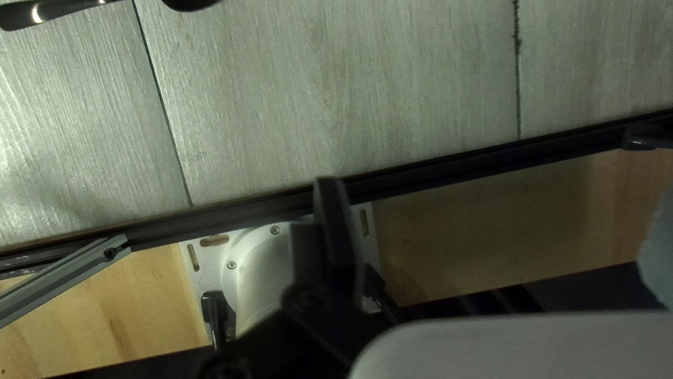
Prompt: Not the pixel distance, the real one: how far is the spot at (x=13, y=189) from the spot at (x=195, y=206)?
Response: 165 millimetres

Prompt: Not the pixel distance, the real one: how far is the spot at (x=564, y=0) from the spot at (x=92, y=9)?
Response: 383 millimetres

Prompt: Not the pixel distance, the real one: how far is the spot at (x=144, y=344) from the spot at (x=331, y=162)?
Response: 277 millimetres

